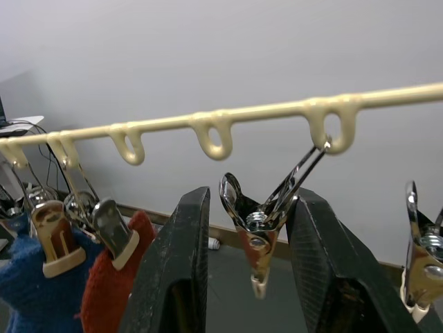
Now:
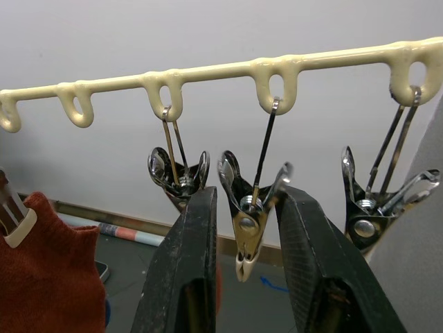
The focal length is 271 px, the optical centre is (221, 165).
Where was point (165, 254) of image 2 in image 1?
on the gripper
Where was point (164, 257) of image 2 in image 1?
on the gripper
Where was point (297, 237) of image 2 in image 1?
on the gripper
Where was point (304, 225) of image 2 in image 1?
on the gripper
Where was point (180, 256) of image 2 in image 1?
on the gripper
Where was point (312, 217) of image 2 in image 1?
on the gripper
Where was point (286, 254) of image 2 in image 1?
on the gripper
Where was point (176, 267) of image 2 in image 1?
on the gripper
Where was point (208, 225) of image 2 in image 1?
on the gripper
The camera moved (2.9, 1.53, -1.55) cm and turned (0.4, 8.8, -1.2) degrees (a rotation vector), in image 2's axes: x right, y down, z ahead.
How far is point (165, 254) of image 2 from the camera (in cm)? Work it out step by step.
In image 1: it moves with the camera, so can't triangulate
Depth ≈ 6.6 cm
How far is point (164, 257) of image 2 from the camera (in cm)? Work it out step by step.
In image 1: it moves with the camera, so can't triangulate
Depth ≈ 6.6 cm
